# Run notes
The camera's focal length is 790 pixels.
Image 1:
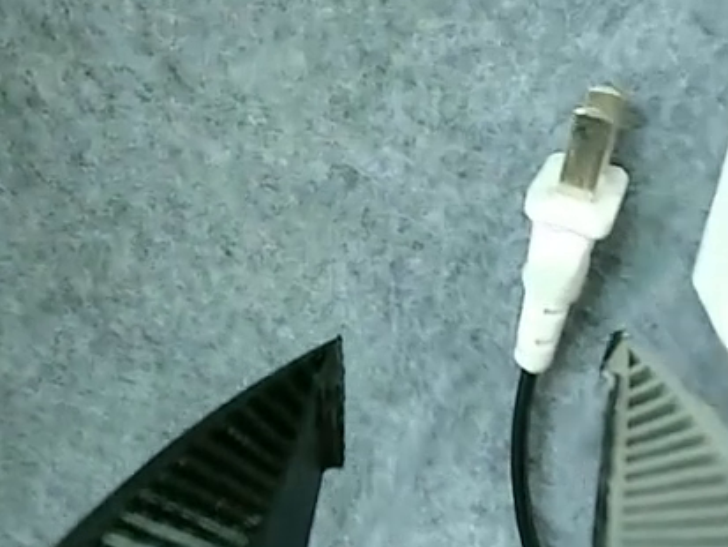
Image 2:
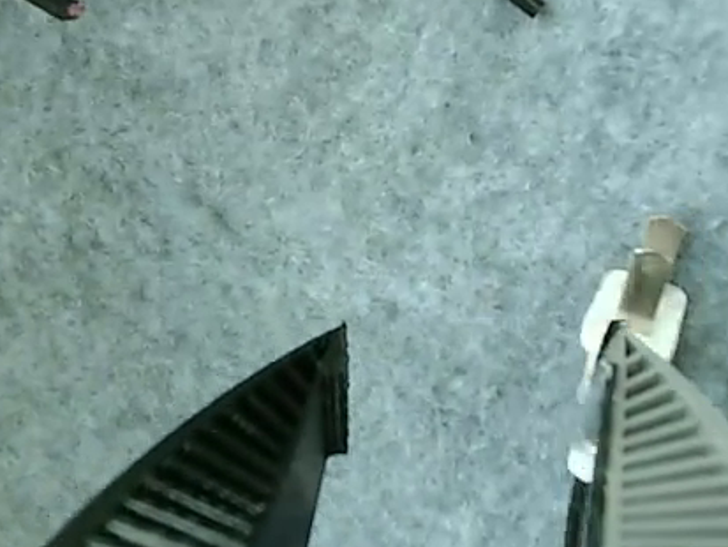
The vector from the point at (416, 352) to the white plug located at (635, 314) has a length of 47 mm.
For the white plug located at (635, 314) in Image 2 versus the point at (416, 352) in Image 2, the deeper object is the point at (416, 352) in Image 2.
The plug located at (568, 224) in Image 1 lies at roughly 128 mm from the camera.
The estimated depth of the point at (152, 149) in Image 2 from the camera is 167 mm.
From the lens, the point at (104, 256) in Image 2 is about 183 mm away.
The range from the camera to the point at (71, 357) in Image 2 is 199 mm.
